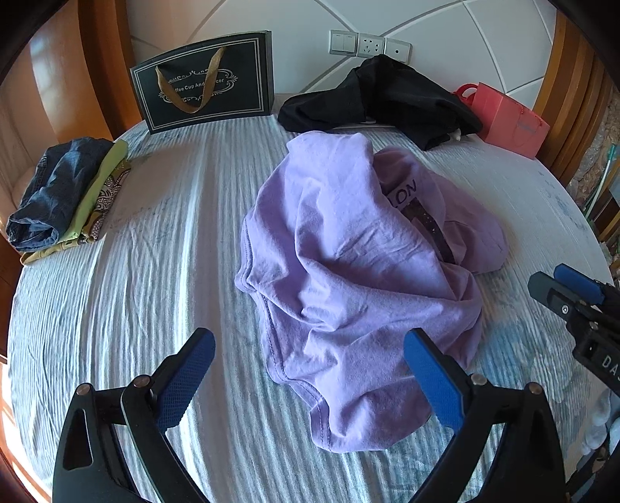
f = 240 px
Q: Which object, the dark gift bag at (x=205, y=81) or the point at (x=361, y=242), has more distance to the camera? Return JSON.
A: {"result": "dark gift bag at (x=205, y=81)"}
Q: Depth of the black garment at (x=388, y=97) from the viewer in centimeters? A rough figure will do. Return JSON.
A: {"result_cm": 32}
Q: The bed at (x=155, y=310) vs the purple shirt at (x=349, y=271): how much deeper into the scene is the first in centimeters? A rough figure will do. Return JSON.
A: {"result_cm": 3}
Q: Compared with the point at (x=462, y=319), is the point at (x=166, y=243) closer to the camera? Return JSON.
A: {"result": false}
Q: I want the depth gap: how far behind the point at (x=267, y=374) is the point at (x=180, y=79) in centimeters? A rough figure will do. Return JSON.
A: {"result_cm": 13}
Q: Tell me how far it is between the point at (x=166, y=243) and the dark gift bag at (x=205, y=81). I need it in centimeters. A rough figure will do. Return JSON.
A: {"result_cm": 31}
